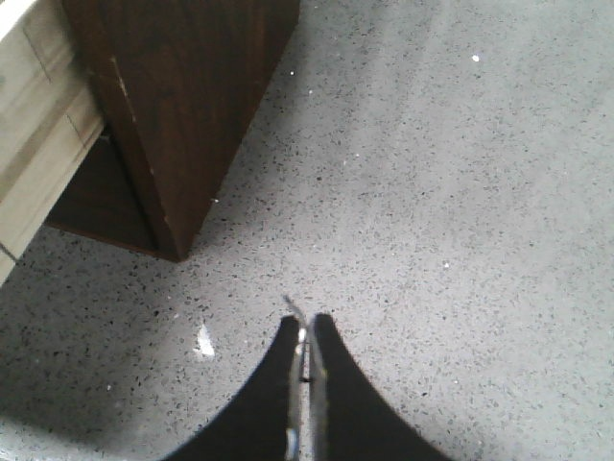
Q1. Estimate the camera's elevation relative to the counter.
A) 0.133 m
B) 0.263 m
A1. B) 0.263 m

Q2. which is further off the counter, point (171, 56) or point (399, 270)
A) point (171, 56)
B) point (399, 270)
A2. A) point (171, 56)

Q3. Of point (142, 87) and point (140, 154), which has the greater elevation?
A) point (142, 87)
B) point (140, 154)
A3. A) point (142, 87)

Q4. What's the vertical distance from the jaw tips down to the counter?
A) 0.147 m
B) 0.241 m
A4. A) 0.147 m

